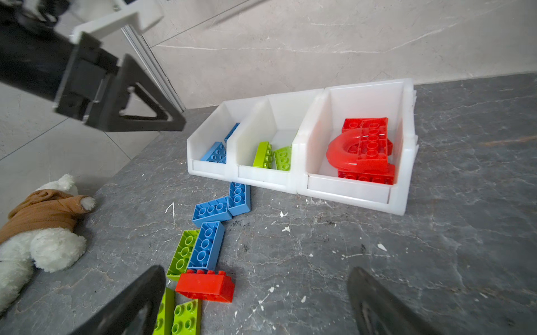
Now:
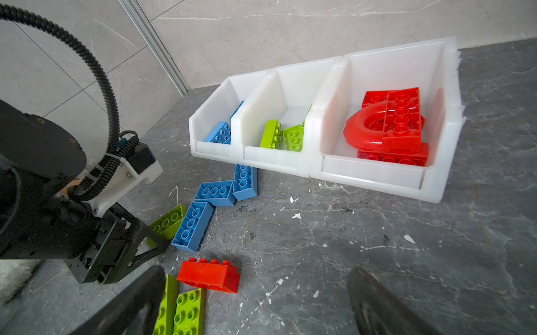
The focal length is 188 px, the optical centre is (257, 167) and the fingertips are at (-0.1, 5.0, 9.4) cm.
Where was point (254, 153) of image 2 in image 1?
[248, 172]
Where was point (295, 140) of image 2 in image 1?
[284, 160]
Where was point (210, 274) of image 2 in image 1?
[207, 283]
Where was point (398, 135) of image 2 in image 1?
[370, 158]
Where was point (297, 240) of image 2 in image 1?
[287, 251]
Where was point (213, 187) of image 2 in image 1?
[211, 205]
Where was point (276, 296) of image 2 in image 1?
[268, 303]
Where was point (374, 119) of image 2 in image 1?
[352, 143]
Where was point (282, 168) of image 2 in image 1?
[272, 185]
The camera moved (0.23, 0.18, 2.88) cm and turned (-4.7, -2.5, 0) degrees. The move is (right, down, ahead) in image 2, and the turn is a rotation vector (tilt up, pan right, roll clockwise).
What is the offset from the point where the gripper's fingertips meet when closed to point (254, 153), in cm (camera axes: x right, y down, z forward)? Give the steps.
Match in image 1: (248, 172)
Lens distortion: small
Corrected for the turn = (248, 172) rotated by (4.7, 2.5, 0) degrees = (256, 157)
Shift in y = 157 - 153 = 4 px, too small to triangulate
Depth by eye ≈ 27.9 cm
Right of the camera ≈ -0.3 cm
Down from the camera ≈ -2.0 cm
Offset = (right, down, depth) - fingertips = (-0.3, -2.0, 27.9) - (-0.1, 5.0, 9.4) = (-0.2, -7.0, 18.5) cm
Between the fingers? no
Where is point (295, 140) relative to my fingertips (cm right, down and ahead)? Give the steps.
Match in image 1: (284, 160)
Lens distortion: small
Corrected for the turn = (284, 160) rotated by (4.7, 2.5, 0) degrees = (293, 144)
Shift in y = 144 - 140 = 4 px, too small to triangulate
Depth by eye ≈ 30.8 cm
Right of the camera ≈ 6.3 cm
Down from the camera ≈ -4.2 cm
Offset = (right, down, depth) - fingertips = (6.3, -4.2, 30.8) - (-0.1, 5.0, 9.4) = (6.4, -9.2, 21.4) cm
Between the fingers? no
